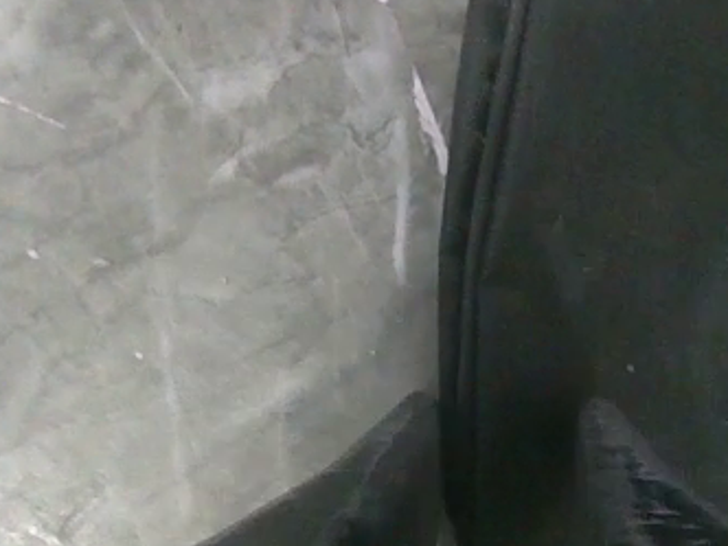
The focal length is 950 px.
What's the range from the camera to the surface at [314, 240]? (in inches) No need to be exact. 6 inches
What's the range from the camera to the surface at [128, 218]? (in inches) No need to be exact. 5 inches
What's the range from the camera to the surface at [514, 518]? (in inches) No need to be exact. 6 inches
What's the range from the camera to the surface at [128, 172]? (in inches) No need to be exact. 5 inches
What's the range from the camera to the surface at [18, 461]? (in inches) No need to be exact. 6 inches
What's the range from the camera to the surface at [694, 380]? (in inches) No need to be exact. 6 inches
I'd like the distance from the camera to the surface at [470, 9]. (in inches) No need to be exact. 5 inches
